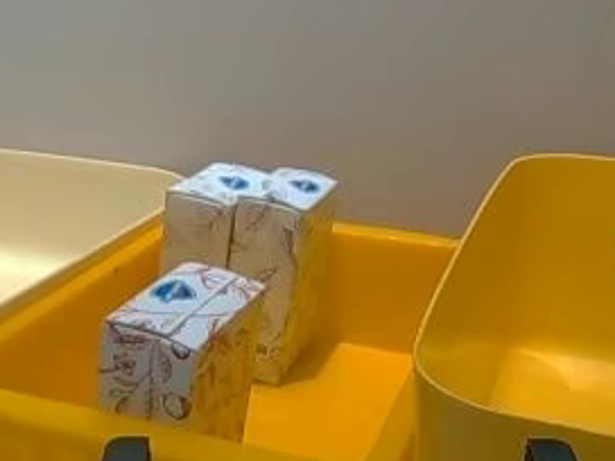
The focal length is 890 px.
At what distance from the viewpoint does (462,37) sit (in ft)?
1.606

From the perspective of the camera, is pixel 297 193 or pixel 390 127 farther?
pixel 390 127

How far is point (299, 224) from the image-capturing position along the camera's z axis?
0.426 metres

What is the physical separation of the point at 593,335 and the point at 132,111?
312 mm

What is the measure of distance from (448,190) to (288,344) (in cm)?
13.6

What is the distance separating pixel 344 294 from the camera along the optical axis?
503 mm

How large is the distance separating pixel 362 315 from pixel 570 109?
0.518ft

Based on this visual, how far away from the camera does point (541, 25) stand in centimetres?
47.5

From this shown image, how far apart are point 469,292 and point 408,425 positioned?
9.0 centimetres

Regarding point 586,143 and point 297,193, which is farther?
point 586,143

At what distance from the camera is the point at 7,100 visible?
60.1 centimetres

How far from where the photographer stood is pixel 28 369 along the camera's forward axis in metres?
0.369

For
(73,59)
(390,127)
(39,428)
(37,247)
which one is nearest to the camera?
(39,428)

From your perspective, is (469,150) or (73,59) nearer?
(469,150)

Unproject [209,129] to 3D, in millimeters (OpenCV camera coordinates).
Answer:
(-61, -62, 557)

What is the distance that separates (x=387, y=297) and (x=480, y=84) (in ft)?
0.416

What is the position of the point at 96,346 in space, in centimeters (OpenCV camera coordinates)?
(-10.1, 5.6, 42.1)

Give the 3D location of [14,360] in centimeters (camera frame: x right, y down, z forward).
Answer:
(-12.1, 5.4, 36.0)

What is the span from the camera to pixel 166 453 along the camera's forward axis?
0.280m

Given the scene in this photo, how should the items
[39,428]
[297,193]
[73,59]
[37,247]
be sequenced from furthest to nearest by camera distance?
1. [37,247]
2. [73,59]
3. [297,193]
4. [39,428]

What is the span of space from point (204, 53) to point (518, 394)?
27.1cm

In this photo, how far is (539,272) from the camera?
0.494 m

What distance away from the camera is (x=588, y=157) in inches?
18.76
